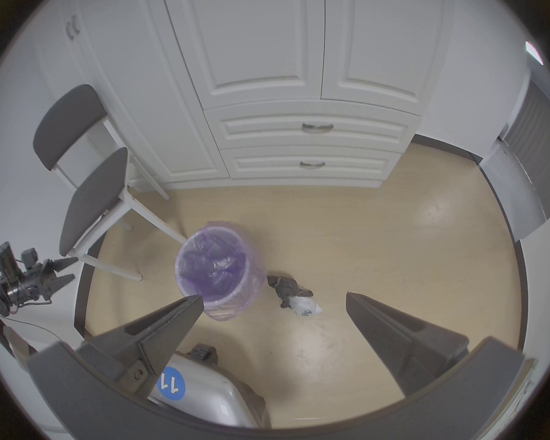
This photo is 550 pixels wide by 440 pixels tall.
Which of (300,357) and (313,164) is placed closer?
(300,357)

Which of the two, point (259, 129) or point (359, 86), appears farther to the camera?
point (259, 129)

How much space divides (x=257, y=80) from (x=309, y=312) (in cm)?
74.9

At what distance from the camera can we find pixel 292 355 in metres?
0.457

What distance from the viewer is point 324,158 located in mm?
622

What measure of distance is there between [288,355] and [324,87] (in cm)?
90.4

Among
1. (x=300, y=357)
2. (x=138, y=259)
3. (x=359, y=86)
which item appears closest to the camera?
(x=359, y=86)

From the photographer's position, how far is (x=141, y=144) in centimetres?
54.8

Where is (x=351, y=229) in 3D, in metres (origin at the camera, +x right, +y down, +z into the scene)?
(0.350, 0.042, 0.673)

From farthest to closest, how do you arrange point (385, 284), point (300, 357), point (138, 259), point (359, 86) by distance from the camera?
point (138, 259) → point (385, 284) → point (300, 357) → point (359, 86)

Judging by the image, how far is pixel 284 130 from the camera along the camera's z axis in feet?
1.712

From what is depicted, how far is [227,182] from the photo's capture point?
81.3 centimetres

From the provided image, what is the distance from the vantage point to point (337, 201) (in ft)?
2.451

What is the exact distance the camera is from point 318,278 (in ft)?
1.924

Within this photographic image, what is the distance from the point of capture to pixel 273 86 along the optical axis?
0.384 m

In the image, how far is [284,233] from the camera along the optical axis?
2.266 ft

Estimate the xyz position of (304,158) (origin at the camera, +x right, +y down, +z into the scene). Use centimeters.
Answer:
(12.7, -26.3, 63.6)

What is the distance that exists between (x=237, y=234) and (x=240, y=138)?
0.380m

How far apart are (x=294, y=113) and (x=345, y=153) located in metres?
0.271

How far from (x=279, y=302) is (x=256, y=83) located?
2.464 ft

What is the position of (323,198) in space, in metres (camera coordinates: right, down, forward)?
(0.245, -0.105, 0.762)

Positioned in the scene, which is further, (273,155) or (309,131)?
(273,155)

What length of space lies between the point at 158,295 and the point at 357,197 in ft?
3.625
